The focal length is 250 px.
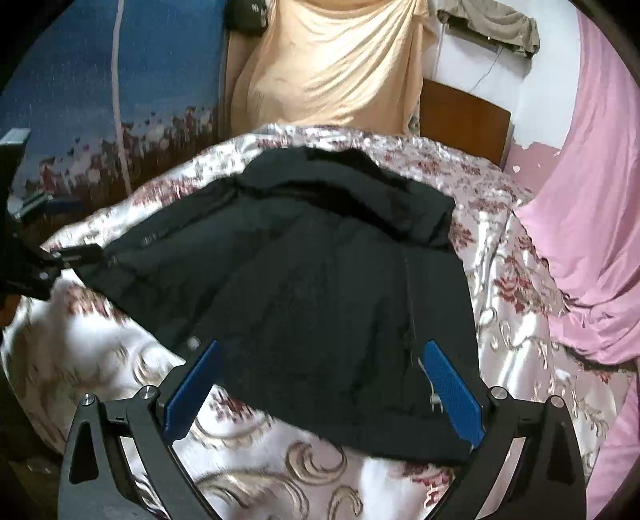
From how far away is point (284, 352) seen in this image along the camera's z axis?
0.210 m

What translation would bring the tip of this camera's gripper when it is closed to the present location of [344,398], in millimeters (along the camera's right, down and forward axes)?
(17, 66, 51)

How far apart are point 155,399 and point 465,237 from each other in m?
0.614

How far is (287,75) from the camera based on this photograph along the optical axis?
3.710 ft

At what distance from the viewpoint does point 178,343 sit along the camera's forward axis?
195mm

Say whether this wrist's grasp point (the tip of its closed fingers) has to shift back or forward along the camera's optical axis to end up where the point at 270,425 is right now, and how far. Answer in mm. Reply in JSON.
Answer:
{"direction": "forward", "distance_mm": 21}

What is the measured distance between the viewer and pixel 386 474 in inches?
5.46

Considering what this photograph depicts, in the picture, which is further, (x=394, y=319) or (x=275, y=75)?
(x=275, y=75)

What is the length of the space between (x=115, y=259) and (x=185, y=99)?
1079 mm

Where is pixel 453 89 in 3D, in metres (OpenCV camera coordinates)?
(0.932, -1.288, 1.200)

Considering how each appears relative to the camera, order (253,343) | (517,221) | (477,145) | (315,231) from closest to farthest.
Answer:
(253,343) → (315,231) → (517,221) → (477,145)

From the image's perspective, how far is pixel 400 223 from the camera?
17.70 inches

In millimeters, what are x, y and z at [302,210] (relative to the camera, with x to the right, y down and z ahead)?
(-36, -112, 442)

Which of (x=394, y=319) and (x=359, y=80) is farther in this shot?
(x=359, y=80)

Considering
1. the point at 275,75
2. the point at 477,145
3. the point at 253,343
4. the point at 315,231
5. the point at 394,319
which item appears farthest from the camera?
the point at 477,145

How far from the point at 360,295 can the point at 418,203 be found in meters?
0.352

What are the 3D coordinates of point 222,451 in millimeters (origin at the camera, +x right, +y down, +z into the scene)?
(-66, 120, 122)

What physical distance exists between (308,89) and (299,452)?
5.121 ft

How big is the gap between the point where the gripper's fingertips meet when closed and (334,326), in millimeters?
109

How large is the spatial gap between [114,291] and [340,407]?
10.89 inches

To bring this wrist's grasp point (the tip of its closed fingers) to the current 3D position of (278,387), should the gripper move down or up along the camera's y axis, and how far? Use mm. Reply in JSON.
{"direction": "down", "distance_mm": 57}

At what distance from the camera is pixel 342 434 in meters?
0.156

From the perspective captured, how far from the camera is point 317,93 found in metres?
1.165

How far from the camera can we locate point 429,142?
4.366ft

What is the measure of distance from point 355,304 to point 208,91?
1.383 m

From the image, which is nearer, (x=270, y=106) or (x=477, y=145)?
(x=270, y=106)

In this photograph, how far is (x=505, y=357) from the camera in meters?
0.234
